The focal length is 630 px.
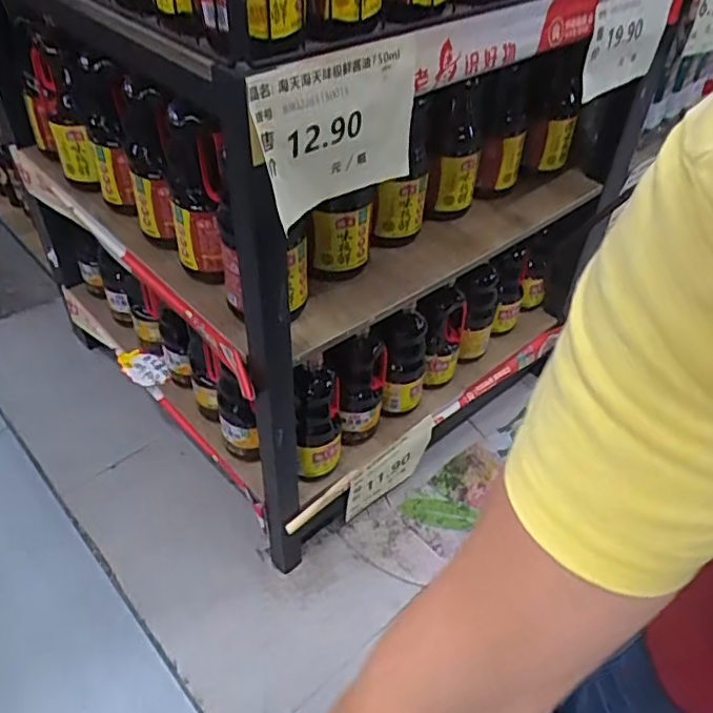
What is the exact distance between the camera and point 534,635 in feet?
0.814

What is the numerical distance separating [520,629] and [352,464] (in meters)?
0.890

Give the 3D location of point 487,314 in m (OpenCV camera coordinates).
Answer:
(0.279, -0.088, 1.344)

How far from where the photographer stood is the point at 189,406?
122.6 centimetres

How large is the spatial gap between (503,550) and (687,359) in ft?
0.360

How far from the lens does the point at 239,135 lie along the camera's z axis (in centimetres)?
58.5

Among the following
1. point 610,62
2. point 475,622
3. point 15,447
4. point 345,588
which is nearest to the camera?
point 475,622

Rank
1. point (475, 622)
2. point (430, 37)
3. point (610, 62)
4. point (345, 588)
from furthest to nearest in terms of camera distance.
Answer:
point (345, 588), point (610, 62), point (430, 37), point (475, 622)

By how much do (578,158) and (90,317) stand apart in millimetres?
1216

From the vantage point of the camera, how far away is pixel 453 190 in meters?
1.126

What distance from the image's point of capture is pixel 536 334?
1.502m

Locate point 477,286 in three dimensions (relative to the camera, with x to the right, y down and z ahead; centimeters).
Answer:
(24.2, -14.0, 126.0)

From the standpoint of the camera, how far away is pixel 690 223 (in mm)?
210

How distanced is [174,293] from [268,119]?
41.9cm

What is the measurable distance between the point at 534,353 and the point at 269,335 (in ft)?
3.007

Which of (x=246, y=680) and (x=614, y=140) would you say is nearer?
(x=246, y=680)

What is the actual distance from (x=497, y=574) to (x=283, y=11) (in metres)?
0.540

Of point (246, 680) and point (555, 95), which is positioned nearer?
point (246, 680)

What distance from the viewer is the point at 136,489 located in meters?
1.367

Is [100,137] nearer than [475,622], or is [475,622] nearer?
[475,622]

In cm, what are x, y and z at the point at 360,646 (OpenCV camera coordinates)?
(0.6, 49.6, 108.0)

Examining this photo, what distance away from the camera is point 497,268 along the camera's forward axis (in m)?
1.313

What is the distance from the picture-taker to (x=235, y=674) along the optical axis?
3.410ft
